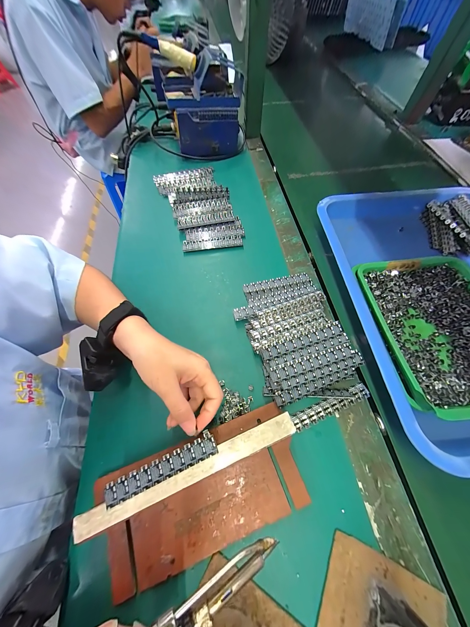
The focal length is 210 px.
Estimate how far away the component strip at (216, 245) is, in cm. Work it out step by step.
Opposite edges: (182, 247), (242, 241)
Actual size ≈ 11.1 cm
Size in pixels = √((242 - 182)² + (247 - 241)²) = 60 px
Distance from the camera = focal length · actual size / size in pixels = 210 · 11.1 / 60 = 38.9 cm
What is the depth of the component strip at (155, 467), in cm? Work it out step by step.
Opposite edges: (104, 499), (215, 440)
Actual size ≈ 12.2 cm
Size in pixels = √((215 - 104)² + (499 - 440)²) = 126 px
Distance from the camera = focal length · actual size / size in pixels = 210 · 12.2 / 126 = 20.3 cm
